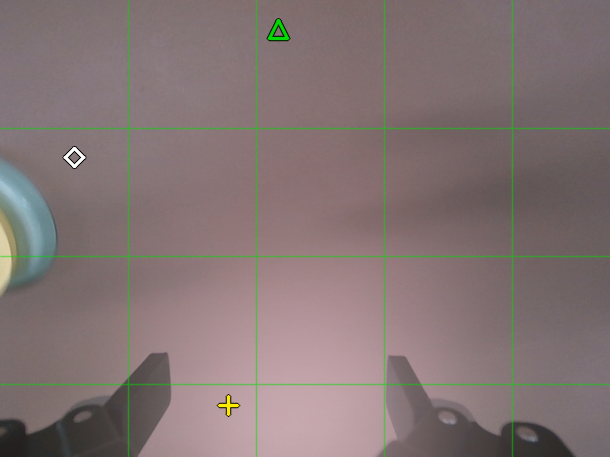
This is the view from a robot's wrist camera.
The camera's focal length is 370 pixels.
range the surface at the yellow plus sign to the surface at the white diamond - 40.7 centimetres.
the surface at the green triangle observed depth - 38.2 centimetres.
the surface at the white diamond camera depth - 43.7 centimetres.
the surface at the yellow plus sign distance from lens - 56.0 centimetres.
